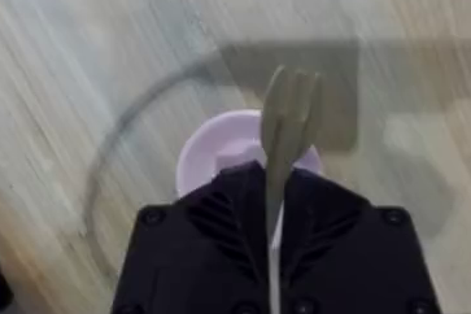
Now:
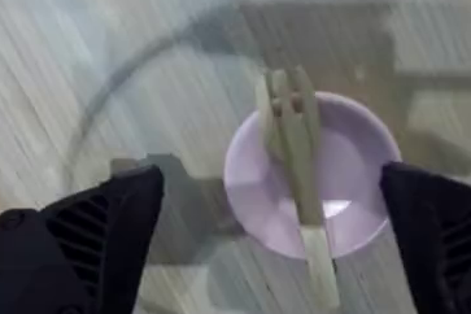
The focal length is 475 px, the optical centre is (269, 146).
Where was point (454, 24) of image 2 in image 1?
[387, 47]
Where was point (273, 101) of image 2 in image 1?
moved
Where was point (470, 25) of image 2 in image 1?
[400, 48]
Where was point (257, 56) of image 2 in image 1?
[230, 80]
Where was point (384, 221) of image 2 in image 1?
hidden
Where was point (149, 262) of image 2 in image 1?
hidden
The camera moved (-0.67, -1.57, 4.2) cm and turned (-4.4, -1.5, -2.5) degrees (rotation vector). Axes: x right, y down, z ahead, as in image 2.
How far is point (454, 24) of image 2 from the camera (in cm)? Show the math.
Match in image 1: (387, 47)
Lens distortion: small
Without the rotation = (387, 47) rotated by (4.4, 1.5, 2.5) degrees = (408, 13)
Shift in x = 408 - 454 = -46 px
Pixels from centre = 408 - 269 = 139 px
Depth = (focal length * move right - pixels from centre * move ahead) / shift = (475 * (-0.67) - 139 * 4.2) / (-46) = (-318.25 - 583.8) / (-46) = -902.05 / (-46) = 19.6 cm
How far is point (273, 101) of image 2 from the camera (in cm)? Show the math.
Match in image 1: it moved, so can't triangulate
Estimated depth: about 20.0 cm
